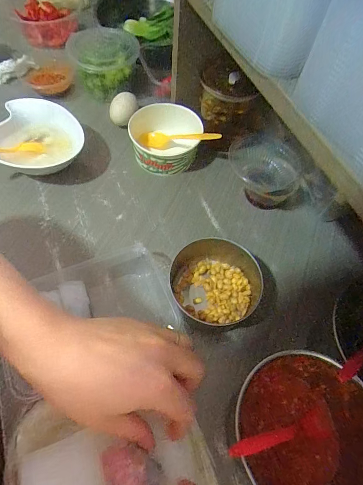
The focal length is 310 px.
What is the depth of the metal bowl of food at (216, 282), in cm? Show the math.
Edges: (170, 282), (263, 282)
Real size ≈ 10.7 cm
Apparent size = 263 - 170 = 93 px
Depth = focal length * real size / apparent size = 310 * 10.7 / 93 = 35.7 cm
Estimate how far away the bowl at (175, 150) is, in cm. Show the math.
Edges: (127, 132), (203, 132)
Real size ≈ 11.0 cm
Apparent size = 203 - 127 = 76 px
Depth = focal length * real size / apparent size = 310 * 11.0 / 76 = 44.9 cm
